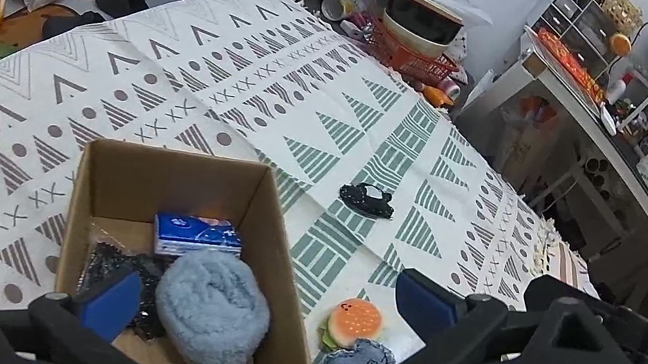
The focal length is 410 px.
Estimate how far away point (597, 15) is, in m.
0.688
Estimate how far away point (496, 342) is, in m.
0.081
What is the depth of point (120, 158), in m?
0.313
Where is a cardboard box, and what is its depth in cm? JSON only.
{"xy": [126, 182], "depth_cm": 33.2}
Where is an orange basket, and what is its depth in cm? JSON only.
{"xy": [384, 47], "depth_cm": 76.0}
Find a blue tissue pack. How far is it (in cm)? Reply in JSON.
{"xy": [178, 234], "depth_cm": 32.9}
